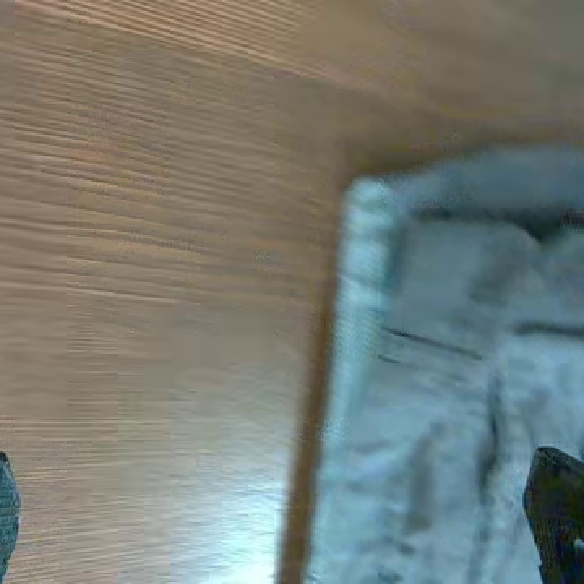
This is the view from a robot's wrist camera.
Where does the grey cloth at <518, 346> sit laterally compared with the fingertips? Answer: 13.5 cm to the right
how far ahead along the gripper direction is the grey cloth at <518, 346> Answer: 18.0 cm
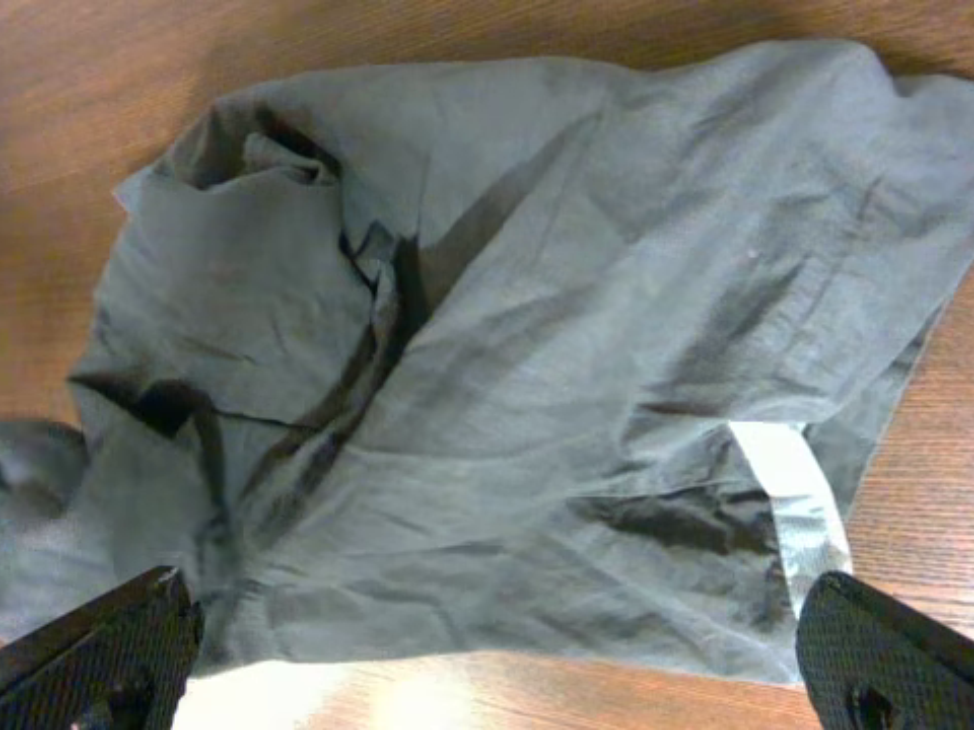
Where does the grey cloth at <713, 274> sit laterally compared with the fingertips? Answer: 7.0 cm to the right
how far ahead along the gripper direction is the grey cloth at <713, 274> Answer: 13.8 cm
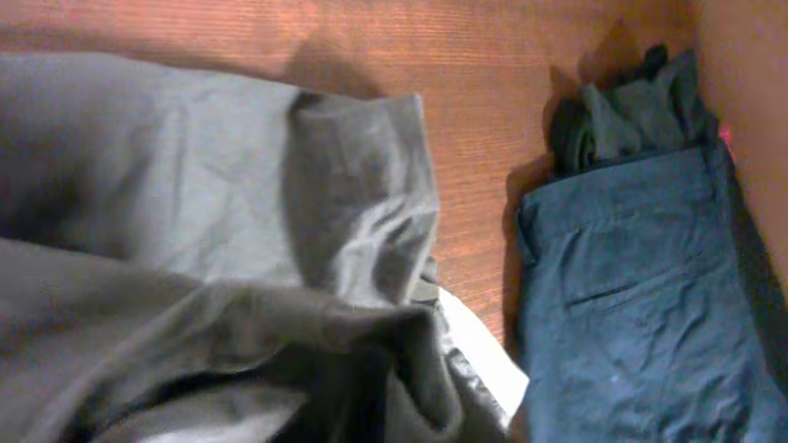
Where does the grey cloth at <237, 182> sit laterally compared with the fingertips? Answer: 8.7 cm to the left
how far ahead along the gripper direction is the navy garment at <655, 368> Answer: 18.4 cm
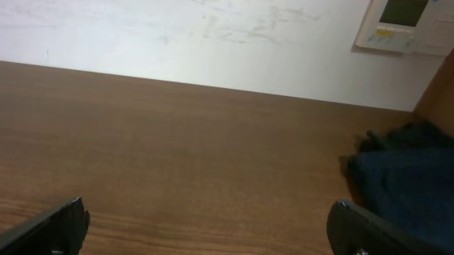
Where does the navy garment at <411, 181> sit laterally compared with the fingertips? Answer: 28.4 cm to the right
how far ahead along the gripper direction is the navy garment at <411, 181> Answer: 22.1 cm
